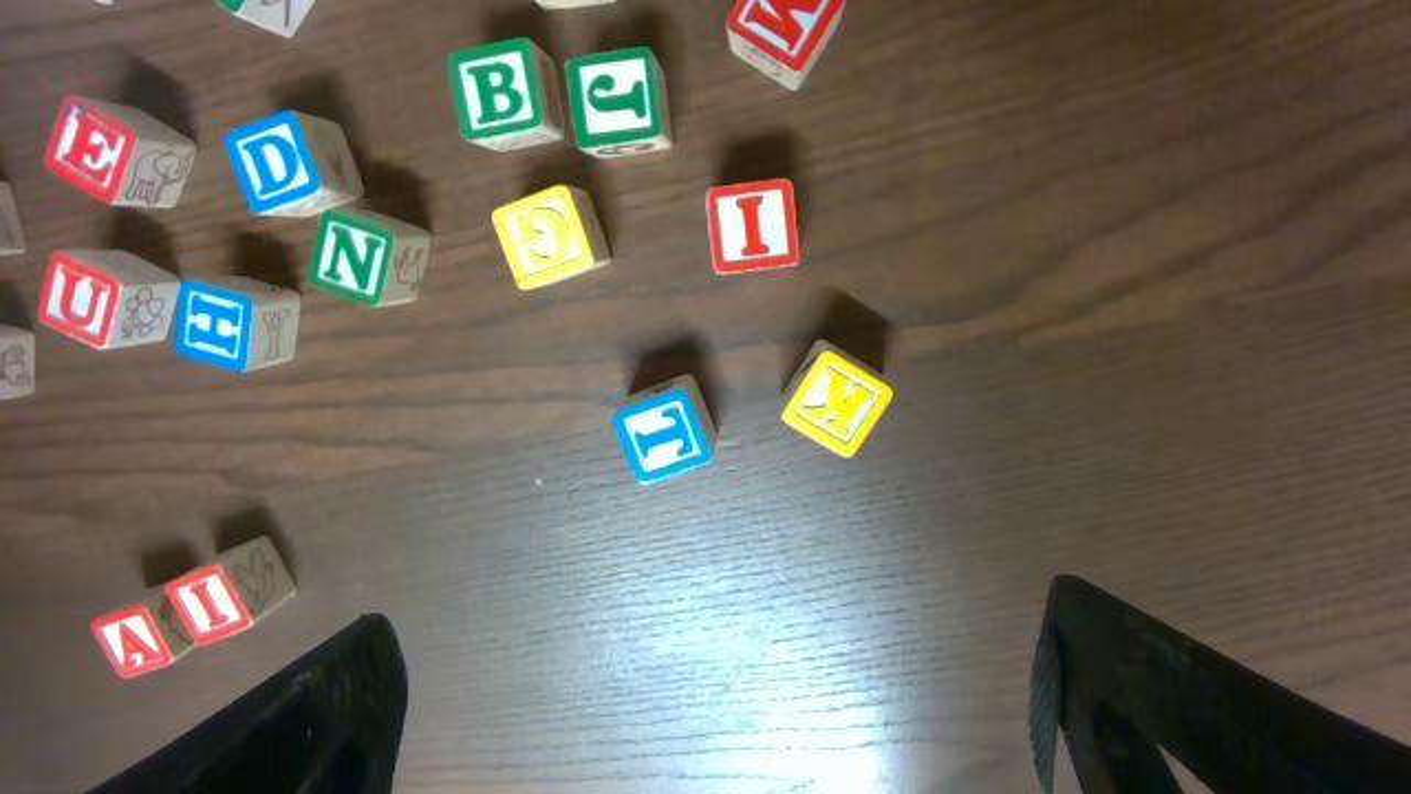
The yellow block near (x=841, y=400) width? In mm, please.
approx. 32 millimeters
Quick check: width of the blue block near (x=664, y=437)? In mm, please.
approx. 33 millimeters
